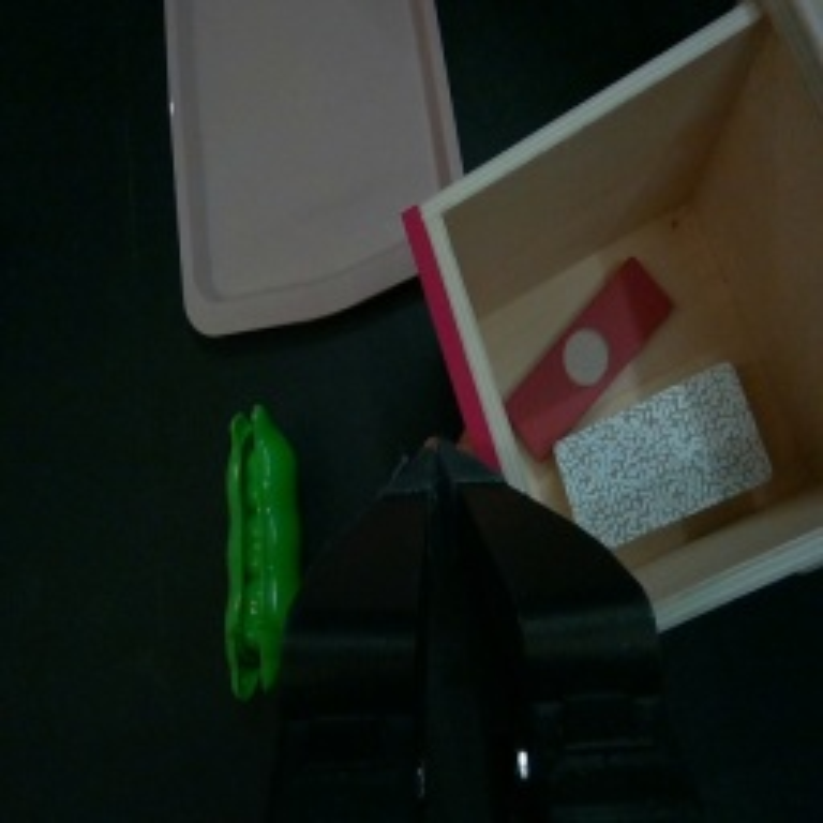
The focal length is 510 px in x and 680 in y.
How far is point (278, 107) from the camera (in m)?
0.274
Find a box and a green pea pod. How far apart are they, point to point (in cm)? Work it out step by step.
Box: at (705, 165), depth ≈ 20.1 cm
Green pea pod: at (262, 477), depth ≈ 20.6 cm
Offset in the image plane ≈ 20.3 cm
Depth offset = 20.6 − 20.1 = 0.5 cm
Total distance = √(offset in the image plane² + depth offset²) = √(20.3² + 0.5²) = 20.3 cm
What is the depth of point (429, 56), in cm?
26.2
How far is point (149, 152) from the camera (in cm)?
28.6
